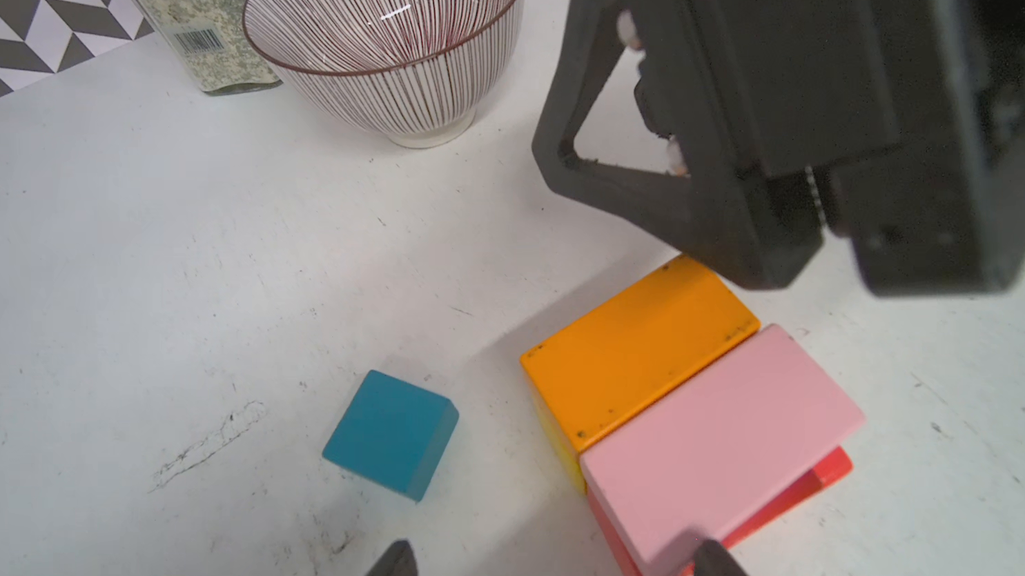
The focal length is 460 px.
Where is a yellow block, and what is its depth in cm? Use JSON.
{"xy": [649, 339], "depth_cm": 12.2}
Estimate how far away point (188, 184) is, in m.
0.228
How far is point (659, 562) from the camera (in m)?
0.096
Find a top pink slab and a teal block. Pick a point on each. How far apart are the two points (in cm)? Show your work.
Top pink slab: at (690, 468), depth ≈ 10.4 cm
Teal block: at (395, 428), depth ≈ 14.3 cm
Gap in the image plane ≈ 7.9 cm
Depth gap = 14.3 − 10.4 = 3.9 cm
Distance = √(gap in the image plane² + depth gap²) = √(7.9² + 3.9²) = 8.8 cm
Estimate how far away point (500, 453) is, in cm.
15.1
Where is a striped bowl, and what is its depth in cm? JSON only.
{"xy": [382, 20], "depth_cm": 23.4}
